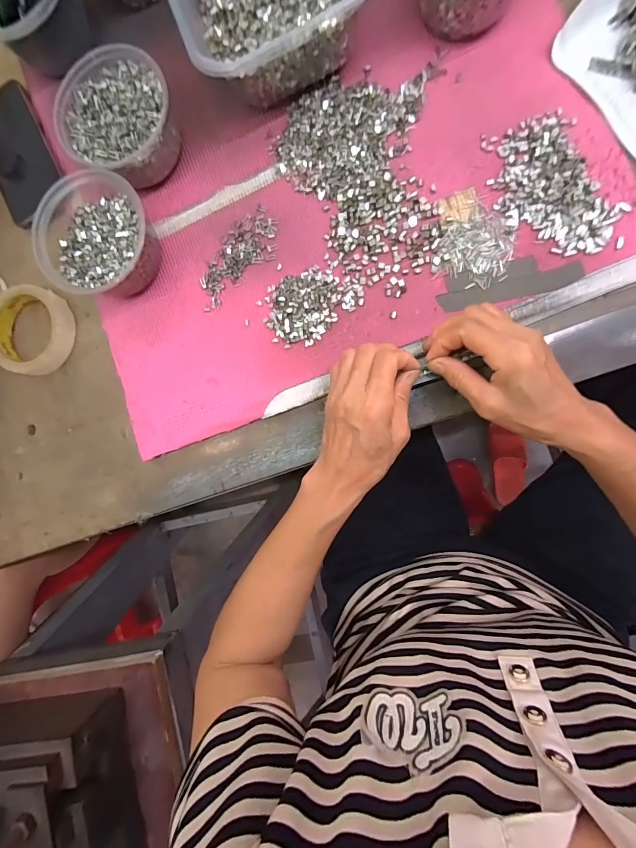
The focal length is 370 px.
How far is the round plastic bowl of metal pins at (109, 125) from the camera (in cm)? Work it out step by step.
Edge pixels: (135, 46), (135, 189)
Real span ≈ 14.5 cm
Apparent span = 189 − 46 = 143 px
Depth = focal length × real span ÷ apparent span = 370 × 14.5 ÷ 143 = 37.5 cm
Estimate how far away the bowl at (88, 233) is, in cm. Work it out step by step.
Edge pixels: (97, 167), (97, 294)
Real span ≈ 12.9 cm
Apparent span = 294 − 167 = 127 px
Depth = focal length × real span ÷ apparent span = 370 × 12.9 ÷ 127 = 37.6 cm
